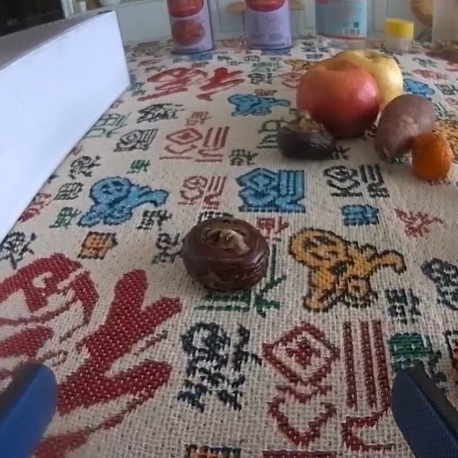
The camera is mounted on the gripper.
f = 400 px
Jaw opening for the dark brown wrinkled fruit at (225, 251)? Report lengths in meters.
about 0.04 m

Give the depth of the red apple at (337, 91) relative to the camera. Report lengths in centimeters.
about 27 cm

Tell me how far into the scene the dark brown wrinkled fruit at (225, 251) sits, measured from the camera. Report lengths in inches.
about 7 in

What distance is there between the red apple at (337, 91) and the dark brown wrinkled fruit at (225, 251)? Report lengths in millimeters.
about 164 mm

